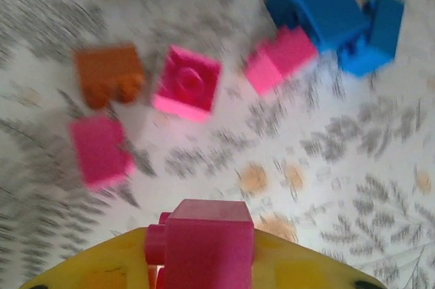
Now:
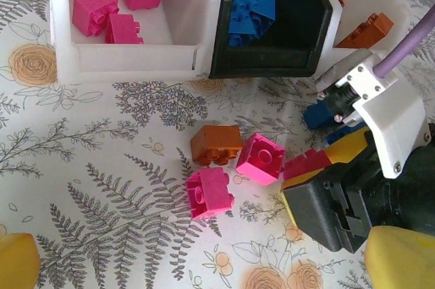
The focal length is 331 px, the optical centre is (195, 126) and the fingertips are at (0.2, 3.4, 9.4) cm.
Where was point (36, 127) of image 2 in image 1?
out of view
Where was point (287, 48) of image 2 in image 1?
out of view
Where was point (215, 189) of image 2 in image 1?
[97, 151]
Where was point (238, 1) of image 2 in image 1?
out of view
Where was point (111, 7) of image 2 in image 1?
out of view
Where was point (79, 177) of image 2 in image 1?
out of view
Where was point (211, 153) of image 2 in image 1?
[92, 92]
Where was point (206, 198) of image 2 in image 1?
[83, 165]
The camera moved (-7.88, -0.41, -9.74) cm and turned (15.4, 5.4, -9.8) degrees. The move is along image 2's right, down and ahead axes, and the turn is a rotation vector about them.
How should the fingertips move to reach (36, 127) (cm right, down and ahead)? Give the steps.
In image 1: out of view, so can't triangulate
Depth by eye ≈ 24.0 cm
Right of the camera = (x − centre x) × depth ÷ focal length = (36 − 195) × 24.0 ÷ 331 = -11.5 cm
Down from the camera = (y − centre y) × depth ÷ focal length = (127 − 126) × 24.0 ÷ 331 = 0.1 cm
From the fingertips = (right, down, depth) − fingertips = (-11.5, 0.1, 24.0) − (0.2, 3.4, 9.4) = (-11.7, -3.3, 14.6) cm
Would closing now pinch that exact spot? no
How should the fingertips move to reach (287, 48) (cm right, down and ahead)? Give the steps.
In image 1: out of view, so can't triangulate
Depth by eye ≈ 31.1 cm
Right of the camera = (x − centre x) × depth ÷ focal length = (287 − 195) × 31.1 ÷ 331 = 8.6 cm
Down from the camera = (y − centre y) × depth ÷ focal length = (48 − 126) × 31.1 ÷ 331 = -7.3 cm
From the fingertips = (right, down, depth) − fingertips = (8.6, -7.3, 31.1) − (0.2, 3.4, 9.4) = (8.4, -10.7, 21.7) cm
Would closing now pinch that exact spot? no
